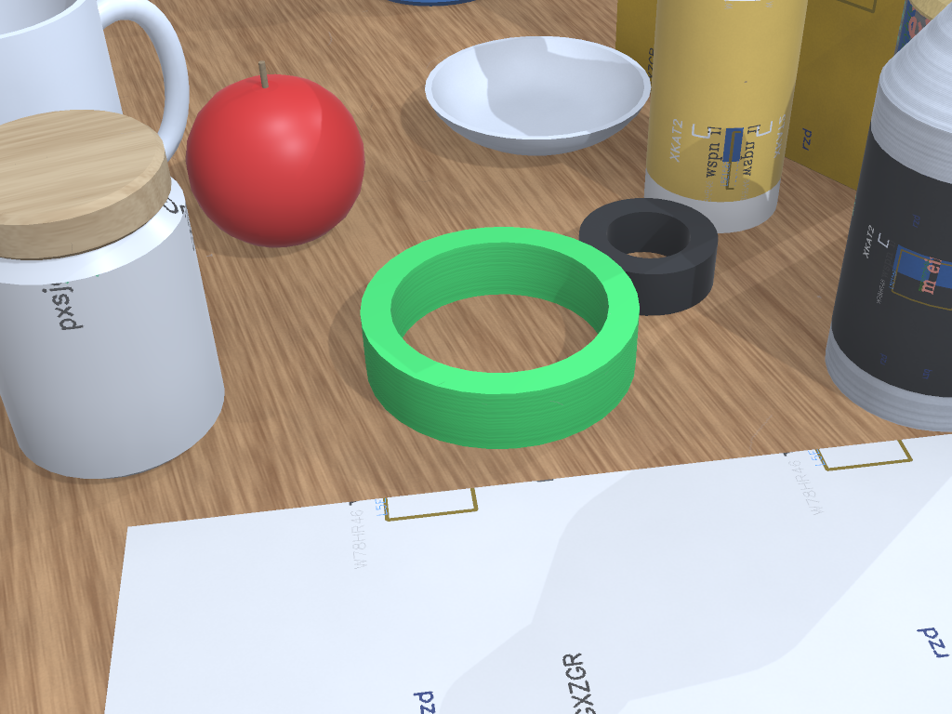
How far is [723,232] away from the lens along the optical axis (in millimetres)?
497

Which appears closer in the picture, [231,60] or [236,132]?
[236,132]

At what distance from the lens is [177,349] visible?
0.376 metres

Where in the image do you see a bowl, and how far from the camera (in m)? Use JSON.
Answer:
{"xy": [537, 94], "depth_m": 0.588}

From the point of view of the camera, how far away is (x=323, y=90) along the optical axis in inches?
18.75

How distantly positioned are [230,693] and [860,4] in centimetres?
34.9

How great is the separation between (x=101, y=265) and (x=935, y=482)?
0.262 meters

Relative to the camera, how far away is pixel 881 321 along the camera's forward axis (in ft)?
1.276

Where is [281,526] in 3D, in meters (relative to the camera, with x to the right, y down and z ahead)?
(-0.060, 0.053, 0.377)

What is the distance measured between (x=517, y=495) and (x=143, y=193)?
0.478ft

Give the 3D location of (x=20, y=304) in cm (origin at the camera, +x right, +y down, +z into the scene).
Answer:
(-12.9, -1.5, 34.5)

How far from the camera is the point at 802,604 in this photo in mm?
348

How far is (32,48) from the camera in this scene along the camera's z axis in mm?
403

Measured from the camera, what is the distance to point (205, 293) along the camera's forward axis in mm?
475

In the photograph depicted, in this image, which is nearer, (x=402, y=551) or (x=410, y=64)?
(x=402, y=551)

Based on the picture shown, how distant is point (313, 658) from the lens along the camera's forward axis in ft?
1.109

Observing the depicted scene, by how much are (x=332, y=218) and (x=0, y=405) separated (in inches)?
5.56
